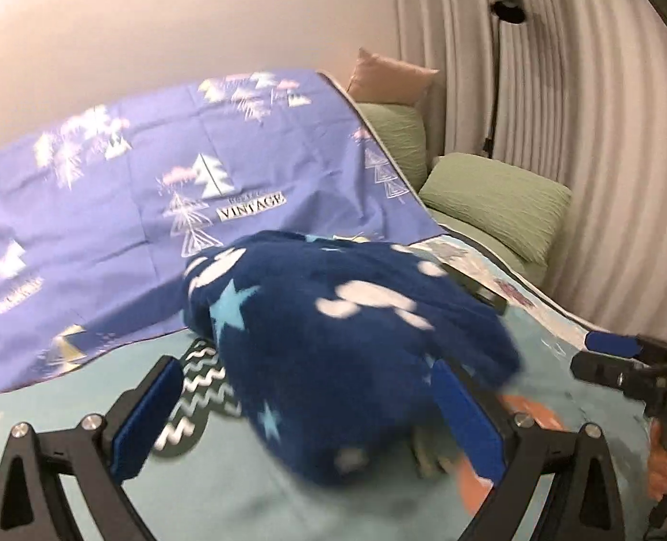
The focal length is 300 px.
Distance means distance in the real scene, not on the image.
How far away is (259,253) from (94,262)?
17.75 inches

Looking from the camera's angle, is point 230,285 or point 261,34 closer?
point 230,285

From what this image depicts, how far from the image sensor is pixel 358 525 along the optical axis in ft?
0.458

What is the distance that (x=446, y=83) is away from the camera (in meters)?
1.174

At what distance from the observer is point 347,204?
77.9 cm

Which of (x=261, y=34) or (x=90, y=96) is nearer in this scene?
(x=90, y=96)

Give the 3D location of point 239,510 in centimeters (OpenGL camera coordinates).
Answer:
(-6.0, -16.3, -14.4)

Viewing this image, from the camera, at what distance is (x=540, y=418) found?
0.212 m

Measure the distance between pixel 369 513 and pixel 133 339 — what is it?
1.361 feet

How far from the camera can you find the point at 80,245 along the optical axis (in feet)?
1.522

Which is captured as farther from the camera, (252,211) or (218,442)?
(252,211)

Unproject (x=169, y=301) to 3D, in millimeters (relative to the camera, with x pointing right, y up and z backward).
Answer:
(-281, -52, -451)

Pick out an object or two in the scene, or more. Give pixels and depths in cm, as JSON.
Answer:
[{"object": "purple sheet", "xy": [127, 175], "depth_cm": 59.9}, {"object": "small garment", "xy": [319, 338], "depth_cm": 17.6}, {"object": "teal bedspread", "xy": [271, 524], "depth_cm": 13.7}]

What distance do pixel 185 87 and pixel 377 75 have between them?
0.747 metres

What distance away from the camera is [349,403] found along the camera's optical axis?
0.149 meters

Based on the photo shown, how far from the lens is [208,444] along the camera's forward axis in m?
0.193

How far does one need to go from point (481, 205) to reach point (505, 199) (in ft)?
0.296

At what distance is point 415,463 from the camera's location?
0.602ft
